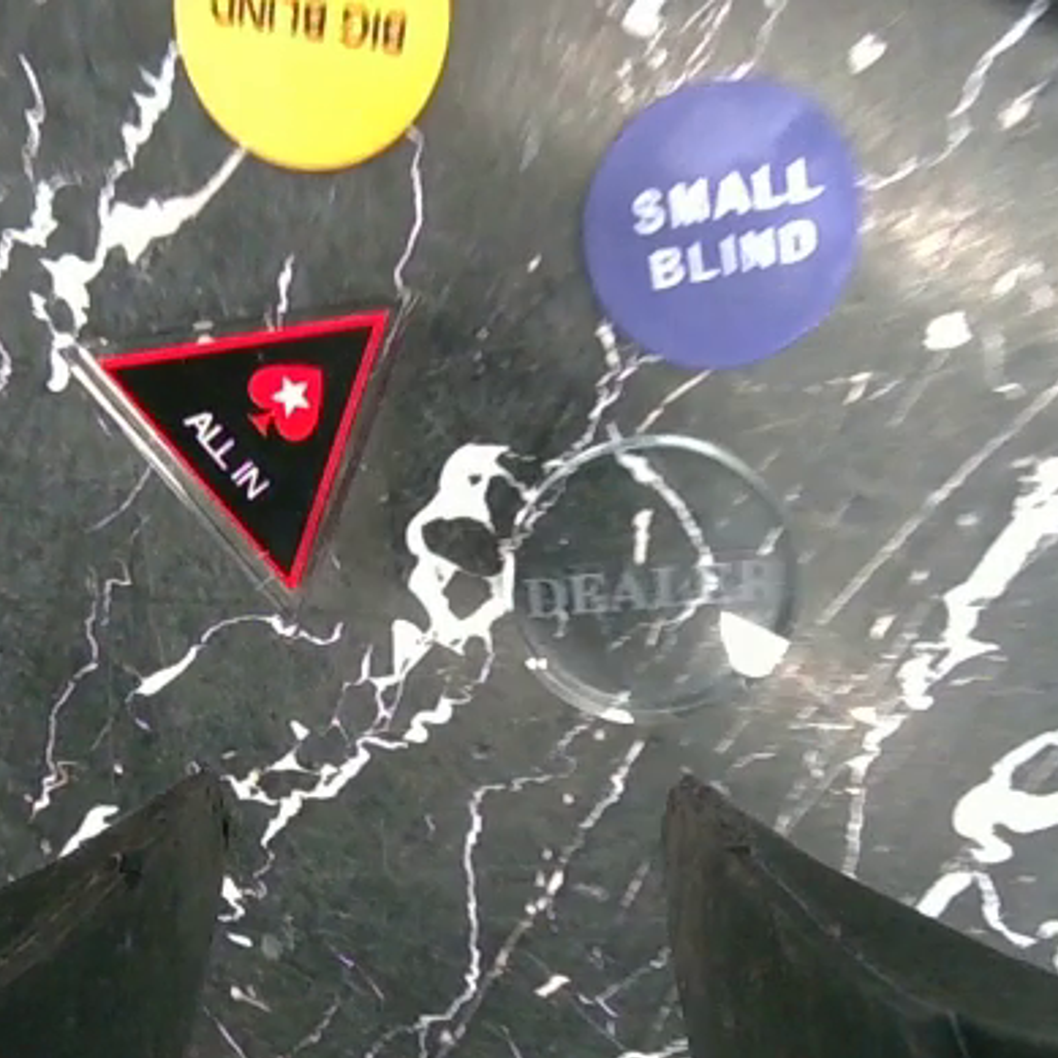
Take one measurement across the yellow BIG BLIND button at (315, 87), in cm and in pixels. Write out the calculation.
Physical span ≈ 4.3 cm
Edge pixels: (194, 87), (433, 87)
Apparent span = 433 - 194 = 239 px
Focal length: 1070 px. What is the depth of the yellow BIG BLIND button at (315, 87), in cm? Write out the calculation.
Depth = focal length * physical span / apparent span = 1070 * 4.3 / 239 = 19.3 cm
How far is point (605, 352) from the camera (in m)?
0.200
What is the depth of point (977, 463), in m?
0.199
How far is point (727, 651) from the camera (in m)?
0.219
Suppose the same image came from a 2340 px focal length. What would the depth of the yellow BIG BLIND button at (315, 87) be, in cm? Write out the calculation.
Depth = focal length * physical span / apparent span = 2340 * 4.3 / 239 = 42.1 cm
